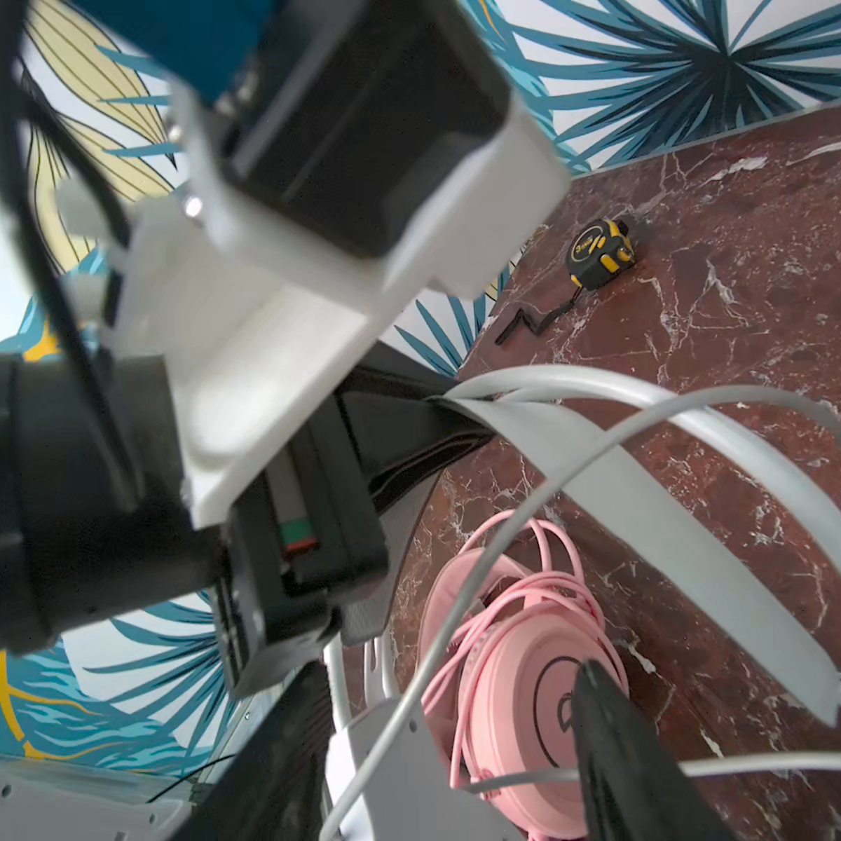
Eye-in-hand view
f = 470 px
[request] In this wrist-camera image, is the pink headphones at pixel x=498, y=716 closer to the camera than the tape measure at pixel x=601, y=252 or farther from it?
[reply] closer
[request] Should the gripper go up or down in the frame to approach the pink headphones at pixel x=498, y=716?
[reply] down
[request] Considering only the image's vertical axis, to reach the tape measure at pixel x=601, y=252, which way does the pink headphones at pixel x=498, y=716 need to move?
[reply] up
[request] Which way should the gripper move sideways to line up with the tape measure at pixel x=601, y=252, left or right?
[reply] right
